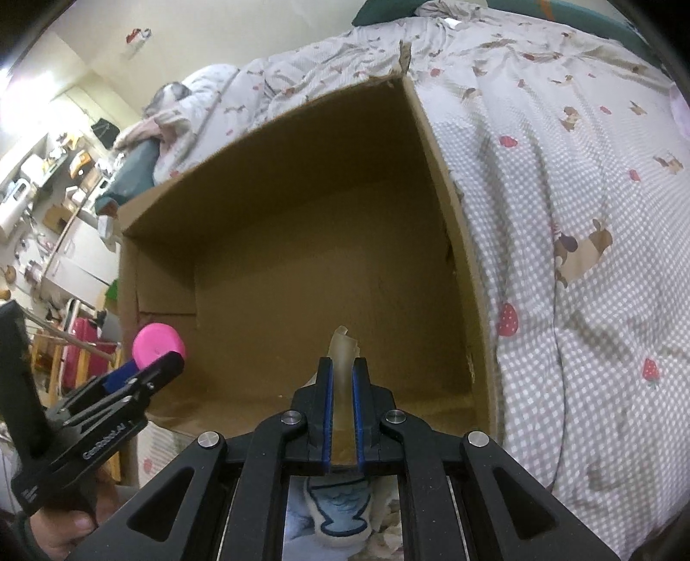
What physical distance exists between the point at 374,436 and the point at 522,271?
16.6cm

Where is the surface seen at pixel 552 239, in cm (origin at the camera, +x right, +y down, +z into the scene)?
(17.3, -4.9, 16.5)

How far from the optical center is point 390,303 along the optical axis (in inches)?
7.79

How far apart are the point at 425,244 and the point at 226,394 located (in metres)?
0.24

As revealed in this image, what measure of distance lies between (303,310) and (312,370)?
2.03 inches

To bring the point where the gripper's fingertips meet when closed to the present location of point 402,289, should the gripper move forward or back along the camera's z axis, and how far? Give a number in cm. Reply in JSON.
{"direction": "forward", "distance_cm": 6.6}

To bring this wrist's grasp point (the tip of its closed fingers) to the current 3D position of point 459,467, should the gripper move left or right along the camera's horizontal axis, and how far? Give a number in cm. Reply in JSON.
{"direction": "right", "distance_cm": 3.2}

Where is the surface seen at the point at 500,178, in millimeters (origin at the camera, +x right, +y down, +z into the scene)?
(145, -110, 194)

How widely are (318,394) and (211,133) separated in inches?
28.50

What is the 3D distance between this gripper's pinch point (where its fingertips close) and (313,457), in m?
0.07

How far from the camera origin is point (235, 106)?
0.59 m

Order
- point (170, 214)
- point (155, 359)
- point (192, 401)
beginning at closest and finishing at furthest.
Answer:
1. point (155, 359)
2. point (170, 214)
3. point (192, 401)

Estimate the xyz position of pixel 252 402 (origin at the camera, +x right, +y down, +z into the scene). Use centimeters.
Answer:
(-8.4, 9.5, 22.2)

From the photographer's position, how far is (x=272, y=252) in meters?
0.24

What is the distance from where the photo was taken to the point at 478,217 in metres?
0.20

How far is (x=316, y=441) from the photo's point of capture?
0.230ft

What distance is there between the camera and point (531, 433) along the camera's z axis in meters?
0.12

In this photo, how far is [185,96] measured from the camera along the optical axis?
0.61 m

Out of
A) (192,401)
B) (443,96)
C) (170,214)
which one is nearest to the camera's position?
(170,214)

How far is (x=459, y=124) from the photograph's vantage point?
244mm

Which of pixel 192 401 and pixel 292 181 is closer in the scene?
pixel 292 181

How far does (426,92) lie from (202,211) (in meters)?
0.38

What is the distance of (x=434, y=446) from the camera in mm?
62

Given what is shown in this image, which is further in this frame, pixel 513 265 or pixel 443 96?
pixel 443 96

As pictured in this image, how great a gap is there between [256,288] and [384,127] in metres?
0.18

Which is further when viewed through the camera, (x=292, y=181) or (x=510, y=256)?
(x=292, y=181)

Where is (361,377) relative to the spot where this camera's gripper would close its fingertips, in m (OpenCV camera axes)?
(0.006, -0.007, -0.031)
